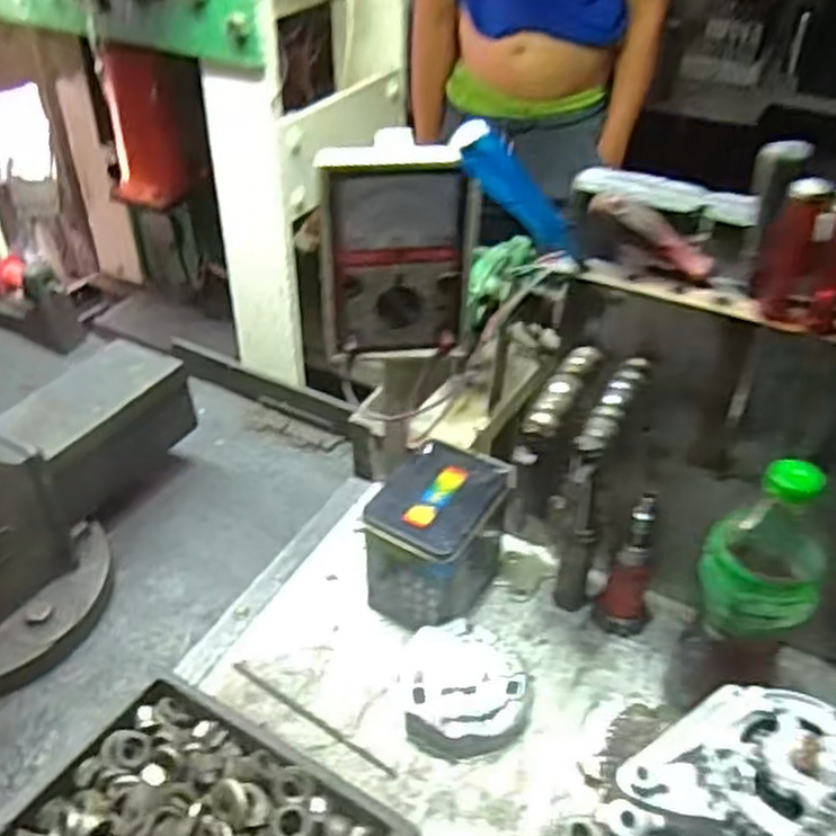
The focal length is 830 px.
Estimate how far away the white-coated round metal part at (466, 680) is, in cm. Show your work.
Opposite edges: (465, 618), (465, 759)
Physical size ≈ 12.2 cm
Apparent size = 759 − 618 = 141 px
Depth = focal length × physical size / apparent size = 830 × 12.2 / 141 = 71.8 cm
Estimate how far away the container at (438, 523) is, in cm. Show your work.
Opposite edges: (438, 440), (438, 625)
Physical size ≈ 17.4 cm
Apparent size = 625 − 440 = 185 px
Depth = focal length × physical size / apparent size = 830 × 17.4 / 185 = 78.1 cm
